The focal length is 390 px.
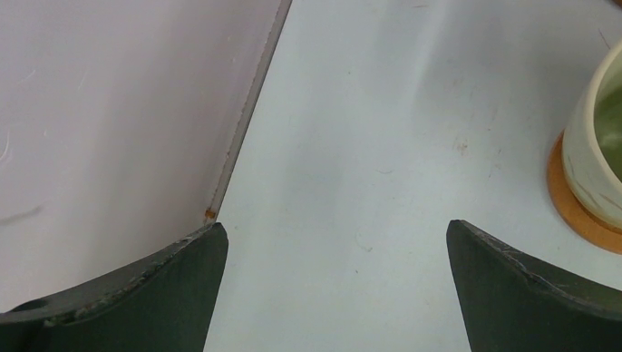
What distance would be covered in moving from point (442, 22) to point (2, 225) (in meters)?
0.31

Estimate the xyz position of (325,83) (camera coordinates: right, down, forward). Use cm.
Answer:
(1.2, -7.1, 30.1)

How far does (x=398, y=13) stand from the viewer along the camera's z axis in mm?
285

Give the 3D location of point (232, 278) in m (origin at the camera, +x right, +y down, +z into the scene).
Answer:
(-0.061, 0.080, 0.308)

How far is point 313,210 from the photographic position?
288 mm

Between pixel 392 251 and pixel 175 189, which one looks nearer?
pixel 392 251

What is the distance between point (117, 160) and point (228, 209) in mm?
87

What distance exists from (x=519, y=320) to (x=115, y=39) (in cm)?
28.3

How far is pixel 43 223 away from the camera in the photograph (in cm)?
26.4

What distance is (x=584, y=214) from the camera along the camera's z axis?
0.21 metres

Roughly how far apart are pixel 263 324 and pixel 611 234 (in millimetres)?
232

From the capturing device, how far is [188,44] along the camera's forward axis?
31.2cm

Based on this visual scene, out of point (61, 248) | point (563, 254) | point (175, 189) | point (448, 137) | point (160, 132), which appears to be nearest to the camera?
point (563, 254)

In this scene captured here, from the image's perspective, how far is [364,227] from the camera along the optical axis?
10.56 inches

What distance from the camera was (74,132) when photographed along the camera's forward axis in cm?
26.4

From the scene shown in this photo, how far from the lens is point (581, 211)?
207 mm

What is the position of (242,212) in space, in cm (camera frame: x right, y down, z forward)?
(-5.4, 2.9, 31.5)

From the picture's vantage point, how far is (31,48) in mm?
233

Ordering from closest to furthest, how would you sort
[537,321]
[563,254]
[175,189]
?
[537,321], [563,254], [175,189]

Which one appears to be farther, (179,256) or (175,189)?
(175,189)

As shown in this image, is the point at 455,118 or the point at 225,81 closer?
the point at 455,118

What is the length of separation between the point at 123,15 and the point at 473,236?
26.1 centimetres

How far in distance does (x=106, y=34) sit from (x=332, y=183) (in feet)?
0.59
